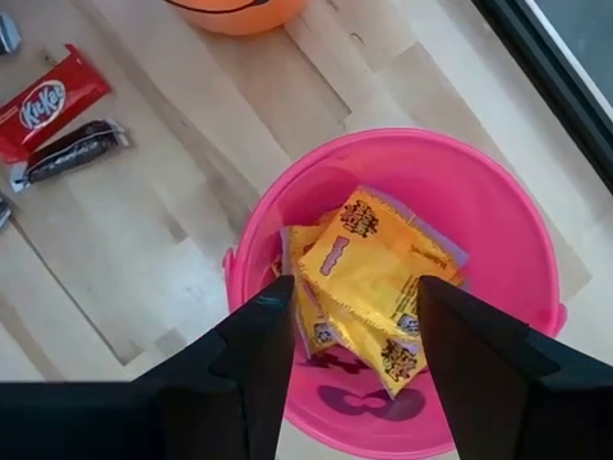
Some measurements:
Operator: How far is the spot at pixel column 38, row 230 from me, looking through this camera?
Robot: Approx. 287 mm
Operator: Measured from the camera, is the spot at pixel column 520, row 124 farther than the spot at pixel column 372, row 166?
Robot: Yes
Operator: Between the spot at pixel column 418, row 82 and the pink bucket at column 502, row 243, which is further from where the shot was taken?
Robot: The spot at pixel column 418, row 82
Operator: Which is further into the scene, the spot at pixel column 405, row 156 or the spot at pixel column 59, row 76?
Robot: The spot at pixel column 59, row 76
